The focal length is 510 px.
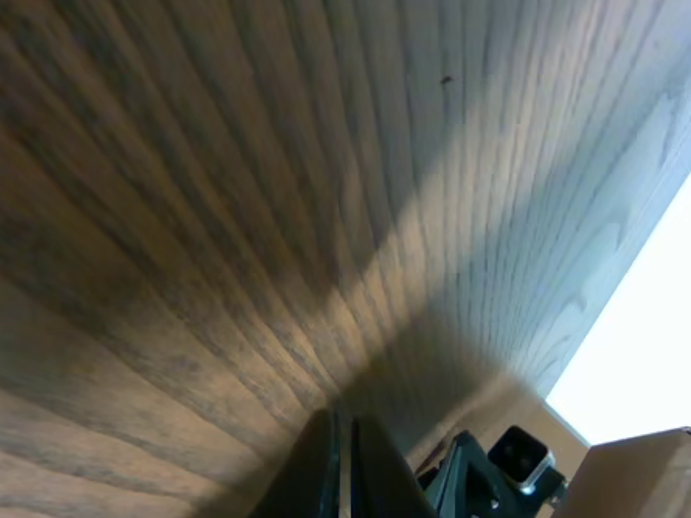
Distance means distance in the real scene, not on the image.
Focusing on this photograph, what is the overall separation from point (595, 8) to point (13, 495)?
0.494 feet

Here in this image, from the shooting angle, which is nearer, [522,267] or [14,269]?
[14,269]

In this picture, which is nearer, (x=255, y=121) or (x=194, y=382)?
(x=255, y=121)

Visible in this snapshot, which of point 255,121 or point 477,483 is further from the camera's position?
point 477,483

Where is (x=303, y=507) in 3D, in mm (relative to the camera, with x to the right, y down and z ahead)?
(-5, 29, 59)

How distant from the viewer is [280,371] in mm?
127

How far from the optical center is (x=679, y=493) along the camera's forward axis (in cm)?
10.5

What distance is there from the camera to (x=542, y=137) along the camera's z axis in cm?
13.6

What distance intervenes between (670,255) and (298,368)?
0.369 m

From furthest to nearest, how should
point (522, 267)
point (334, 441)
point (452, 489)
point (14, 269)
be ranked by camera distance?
point (452, 489) → point (522, 267) → point (334, 441) → point (14, 269)

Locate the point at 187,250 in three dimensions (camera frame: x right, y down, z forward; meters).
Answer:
(-0.024, -0.001, 0.077)

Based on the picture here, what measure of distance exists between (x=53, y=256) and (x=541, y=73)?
10.2 cm

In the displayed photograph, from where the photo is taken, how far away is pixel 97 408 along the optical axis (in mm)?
89

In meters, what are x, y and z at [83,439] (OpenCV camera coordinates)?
(-0.049, 0.033, 0.093)

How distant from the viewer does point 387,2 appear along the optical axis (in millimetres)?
70

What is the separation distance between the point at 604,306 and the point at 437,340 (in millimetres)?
381

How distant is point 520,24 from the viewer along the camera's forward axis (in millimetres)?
94

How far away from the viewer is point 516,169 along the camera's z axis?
0.139 metres

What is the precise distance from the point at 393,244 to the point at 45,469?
8.4 centimetres

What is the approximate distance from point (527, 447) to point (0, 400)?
436 millimetres

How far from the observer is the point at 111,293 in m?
0.073

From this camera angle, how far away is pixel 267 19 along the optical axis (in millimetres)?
61

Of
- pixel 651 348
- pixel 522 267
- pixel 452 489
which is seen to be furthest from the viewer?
pixel 651 348
